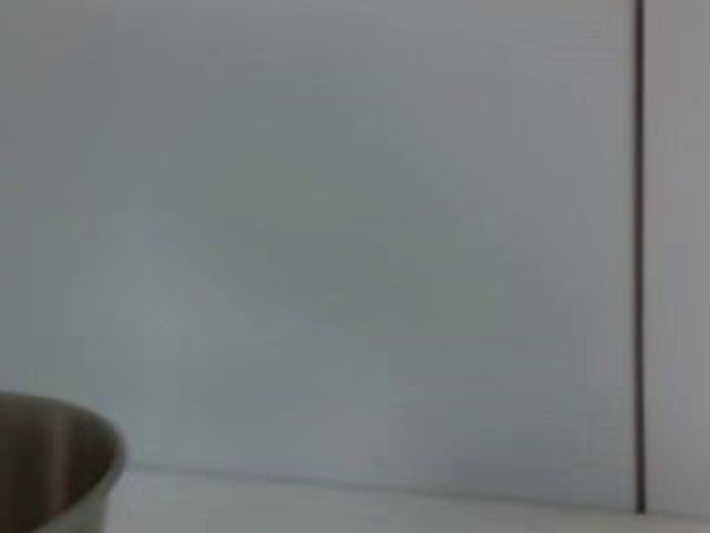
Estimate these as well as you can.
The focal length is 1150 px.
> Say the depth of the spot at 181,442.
56.7 cm or so.
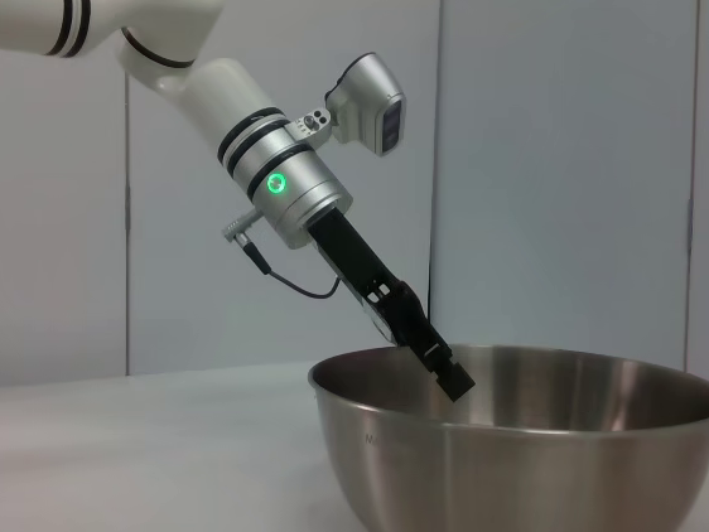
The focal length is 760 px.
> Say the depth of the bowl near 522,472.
31.6 cm or so.
